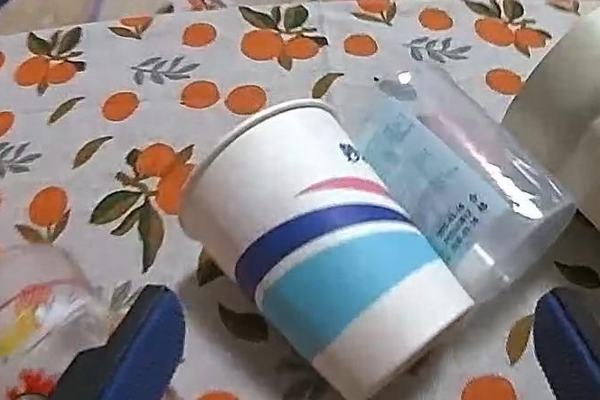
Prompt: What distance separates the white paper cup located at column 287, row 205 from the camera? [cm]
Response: about 15.9 cm

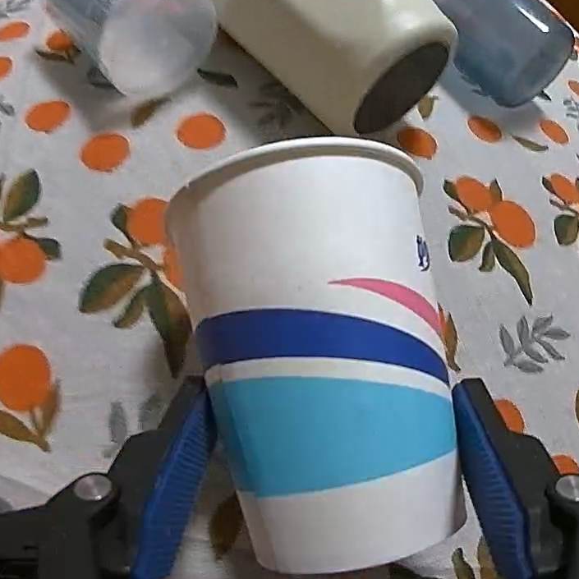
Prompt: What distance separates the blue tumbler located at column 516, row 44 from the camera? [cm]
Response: about 23.3 cm

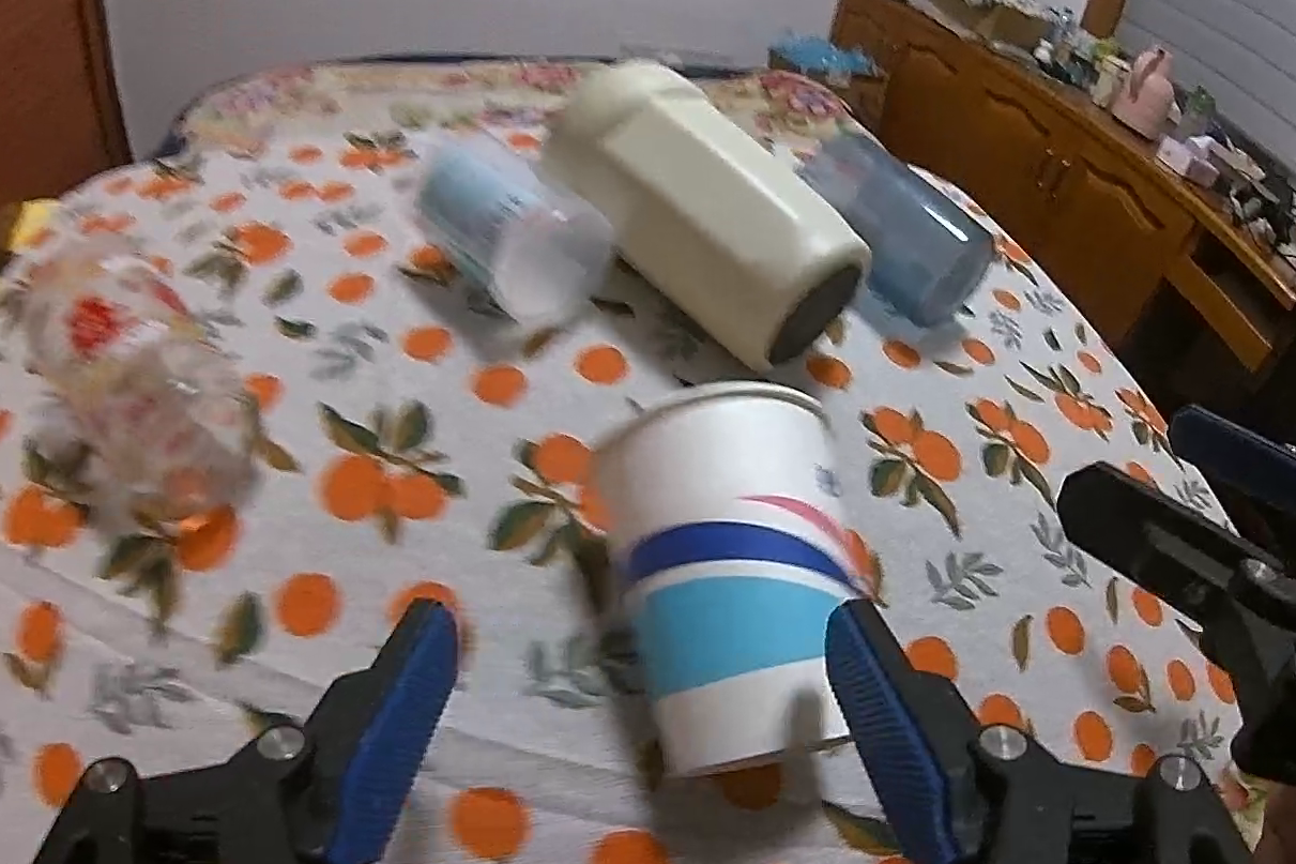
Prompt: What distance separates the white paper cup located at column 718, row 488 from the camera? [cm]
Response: about 13.8 cm

